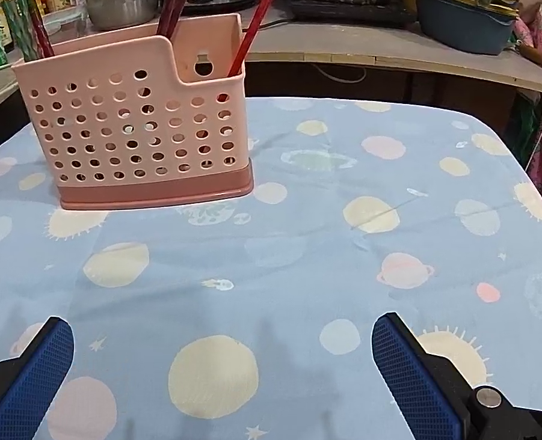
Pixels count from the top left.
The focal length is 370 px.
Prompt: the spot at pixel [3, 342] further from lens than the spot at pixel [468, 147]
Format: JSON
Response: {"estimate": false}

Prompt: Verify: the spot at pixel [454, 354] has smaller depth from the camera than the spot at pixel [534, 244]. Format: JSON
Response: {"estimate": true}

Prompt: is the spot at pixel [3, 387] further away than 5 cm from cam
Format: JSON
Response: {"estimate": true}

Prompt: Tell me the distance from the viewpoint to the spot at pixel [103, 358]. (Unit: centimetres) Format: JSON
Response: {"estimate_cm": 20.3}

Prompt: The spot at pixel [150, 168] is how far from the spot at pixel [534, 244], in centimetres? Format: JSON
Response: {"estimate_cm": 33.9}

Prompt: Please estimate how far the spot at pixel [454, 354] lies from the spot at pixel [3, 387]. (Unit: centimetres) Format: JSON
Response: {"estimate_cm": 23.1}

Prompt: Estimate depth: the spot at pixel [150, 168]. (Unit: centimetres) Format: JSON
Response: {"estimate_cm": 29.2}

